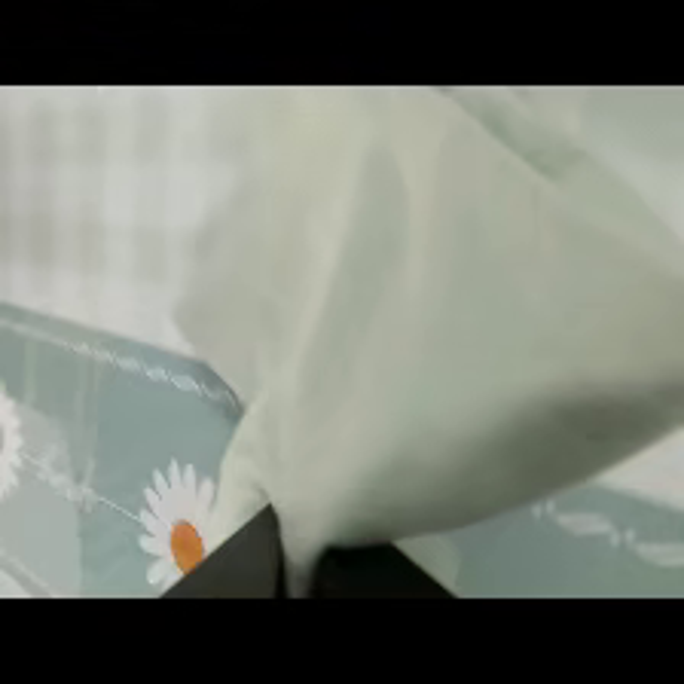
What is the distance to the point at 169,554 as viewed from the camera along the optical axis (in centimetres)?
51.5

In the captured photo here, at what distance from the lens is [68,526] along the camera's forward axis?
0.618 meters

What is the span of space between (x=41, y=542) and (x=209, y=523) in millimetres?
262

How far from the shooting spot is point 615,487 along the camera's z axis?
11.40 inches

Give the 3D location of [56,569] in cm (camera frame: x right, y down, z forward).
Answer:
(-22.1, 17.4, 64.3)

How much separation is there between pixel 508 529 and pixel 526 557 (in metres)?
0.014

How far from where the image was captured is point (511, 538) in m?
0.323

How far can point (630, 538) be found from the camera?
0.939 feet

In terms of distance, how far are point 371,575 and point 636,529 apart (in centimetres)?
19.0

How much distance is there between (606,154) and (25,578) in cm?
63.2

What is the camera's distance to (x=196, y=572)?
140 mm

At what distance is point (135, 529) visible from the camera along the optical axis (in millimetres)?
544

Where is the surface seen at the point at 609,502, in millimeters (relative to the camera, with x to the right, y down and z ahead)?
(130, 51, 291)

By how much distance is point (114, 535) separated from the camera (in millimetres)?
567

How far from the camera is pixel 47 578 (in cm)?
65.5

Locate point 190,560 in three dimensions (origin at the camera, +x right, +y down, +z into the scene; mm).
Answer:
(-75, 128, 498)

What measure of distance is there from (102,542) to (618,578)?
41.6 centimetres
